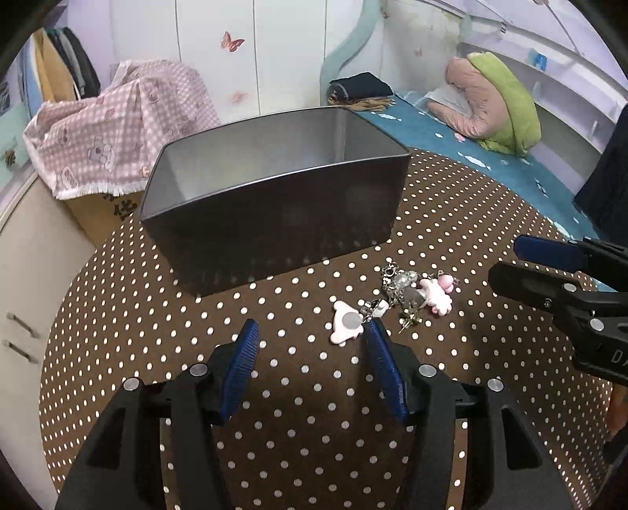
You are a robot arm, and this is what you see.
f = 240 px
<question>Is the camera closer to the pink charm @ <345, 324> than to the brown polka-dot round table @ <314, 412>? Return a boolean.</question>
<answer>False</answer>
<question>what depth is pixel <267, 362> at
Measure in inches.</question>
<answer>4.6 inches.</answer>
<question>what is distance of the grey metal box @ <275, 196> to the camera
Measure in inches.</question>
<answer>4.2 inches.</answer>
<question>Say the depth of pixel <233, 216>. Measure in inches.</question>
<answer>4.2 inches.</answer>
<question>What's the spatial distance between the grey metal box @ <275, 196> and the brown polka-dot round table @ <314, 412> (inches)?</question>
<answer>4.1 inches.</answer>
